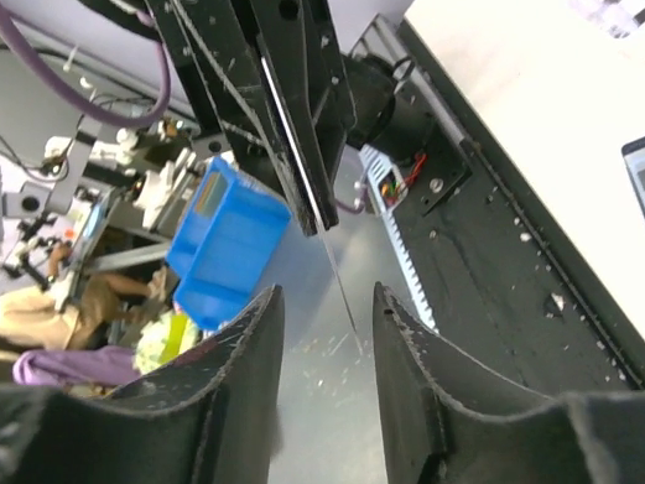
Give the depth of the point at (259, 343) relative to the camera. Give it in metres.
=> Estimated at 0.105 metres.
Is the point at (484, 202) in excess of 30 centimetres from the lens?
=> Yes.
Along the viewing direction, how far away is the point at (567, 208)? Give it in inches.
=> The depth is 14.5 inches.
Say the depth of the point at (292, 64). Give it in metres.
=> About 0.170 metres from the camera.
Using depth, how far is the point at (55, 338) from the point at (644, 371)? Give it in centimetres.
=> Looks like 299.4 centimetres.
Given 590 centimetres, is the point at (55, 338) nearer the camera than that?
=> Yes.
